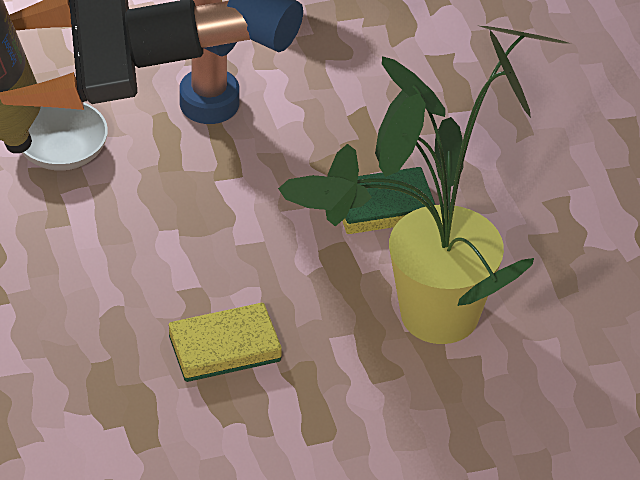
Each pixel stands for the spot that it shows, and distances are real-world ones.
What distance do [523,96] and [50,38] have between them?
0.832m

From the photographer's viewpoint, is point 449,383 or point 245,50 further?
point 245,50

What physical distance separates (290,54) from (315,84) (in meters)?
0.064

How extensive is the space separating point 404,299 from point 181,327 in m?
0.257

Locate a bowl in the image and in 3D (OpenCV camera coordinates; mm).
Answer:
(66, 137), at (-314, -127, 3000)

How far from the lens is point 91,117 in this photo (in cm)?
299.9

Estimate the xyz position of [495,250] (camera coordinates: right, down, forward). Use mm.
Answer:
(198, 12, 2735)

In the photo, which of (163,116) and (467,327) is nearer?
(467,327)

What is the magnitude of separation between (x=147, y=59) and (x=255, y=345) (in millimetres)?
395

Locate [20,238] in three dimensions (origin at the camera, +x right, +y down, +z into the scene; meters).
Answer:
(-0.357, -0.002, 2.887)

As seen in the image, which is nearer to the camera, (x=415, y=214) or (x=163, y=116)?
(x=415, y=214)

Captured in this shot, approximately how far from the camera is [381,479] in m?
2.656

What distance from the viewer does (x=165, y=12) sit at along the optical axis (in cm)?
252.0

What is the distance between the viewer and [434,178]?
8.807 feet

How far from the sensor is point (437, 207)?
277.9 cm

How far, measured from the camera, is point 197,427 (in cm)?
269.9

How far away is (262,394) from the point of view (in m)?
2.734

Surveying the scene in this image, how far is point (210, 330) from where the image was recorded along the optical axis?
2765 millimetres
